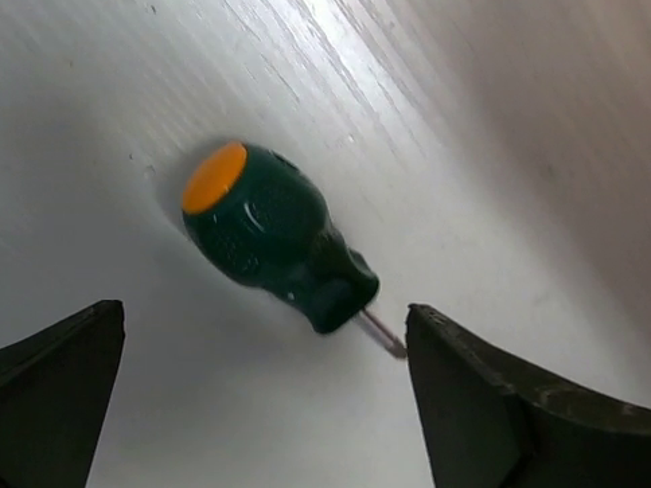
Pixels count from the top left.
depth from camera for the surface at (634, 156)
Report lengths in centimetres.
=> 18.0 cm
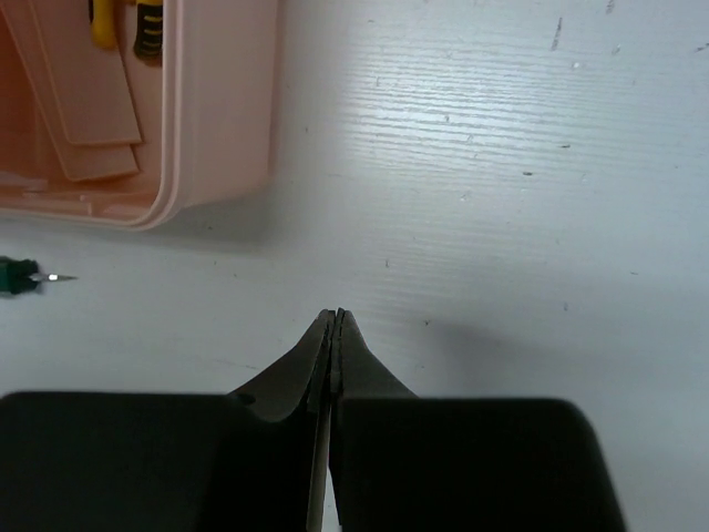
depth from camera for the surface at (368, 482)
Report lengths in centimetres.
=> 3.0 cm
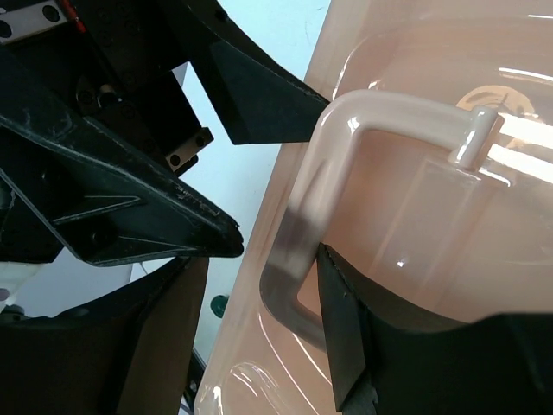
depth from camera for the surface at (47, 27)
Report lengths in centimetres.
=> 13.3 cm
